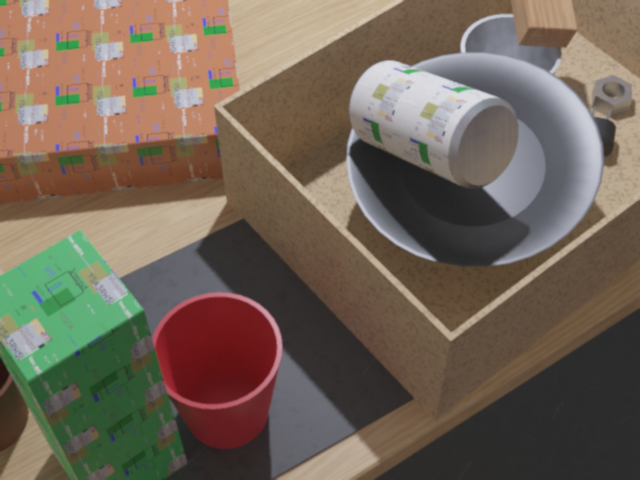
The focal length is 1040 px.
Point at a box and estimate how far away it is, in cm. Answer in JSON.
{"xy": [87, 365], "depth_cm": 56.7}
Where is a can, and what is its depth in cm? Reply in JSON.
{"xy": [434, 123], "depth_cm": 71.7}
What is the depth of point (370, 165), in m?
0.811
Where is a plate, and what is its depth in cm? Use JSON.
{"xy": [503, 208], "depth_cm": 79.1}
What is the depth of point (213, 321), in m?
0.730
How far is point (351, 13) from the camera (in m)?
1.007
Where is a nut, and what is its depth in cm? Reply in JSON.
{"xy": [615, 90], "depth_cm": 93.4}
